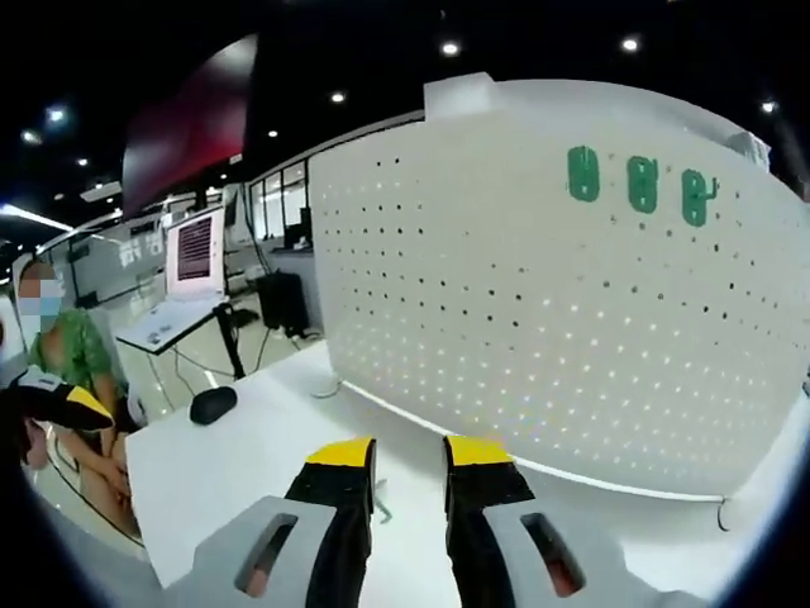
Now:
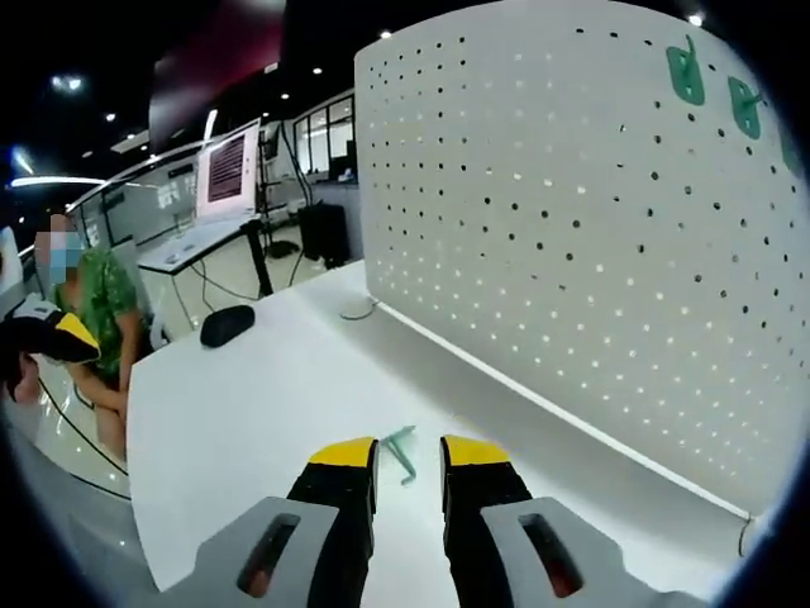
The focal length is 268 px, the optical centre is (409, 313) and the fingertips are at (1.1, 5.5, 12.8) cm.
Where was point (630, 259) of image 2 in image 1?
[566, 318]
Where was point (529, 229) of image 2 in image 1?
[480, 305]
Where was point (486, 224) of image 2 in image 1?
[443, 303]
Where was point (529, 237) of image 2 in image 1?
[480, 311]
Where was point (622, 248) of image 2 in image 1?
[559, 311]
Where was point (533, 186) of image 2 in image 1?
[479, 270]
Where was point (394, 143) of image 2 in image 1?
[356, 232]
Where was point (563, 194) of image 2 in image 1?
[505, 274]
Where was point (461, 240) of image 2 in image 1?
[420, 316]
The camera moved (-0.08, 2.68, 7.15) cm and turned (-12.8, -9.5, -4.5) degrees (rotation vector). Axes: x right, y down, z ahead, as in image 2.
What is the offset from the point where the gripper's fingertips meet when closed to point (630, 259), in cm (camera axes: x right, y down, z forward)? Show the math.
Match in image 1: (566, 318)
Lens distortion: too large to triangulate
Estimated depth ≈ 13.3 cm
Right of the camera ≈ 15.1 cm
Down from the camera ≈ -3.7 cm
Offset = (right, down, depth) - fingertips = (15.1, -3.7, 13.3) - (1.1, 5.5, 12.8) = (14.0, -9.2, 0.5) cm
Would the fingertips close on that exact spot? no
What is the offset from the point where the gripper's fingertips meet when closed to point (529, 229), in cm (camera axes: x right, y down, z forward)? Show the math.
Match in image 1: (480, 305)
Lens distortion: too large to triangulate
Estimated depth ≈ 18.6 cm
Right of the camera ≈ 9.3 cm
Down from the camera ≈ -6.5 cm
Offset = (right, down, depth) - fingertips = (9.3, -6.5, 18.6) - (1.1, 5.5, 12.8) = (8.2, -12.0, 5.8) cm
Would the fingertips close on that exact spot? no
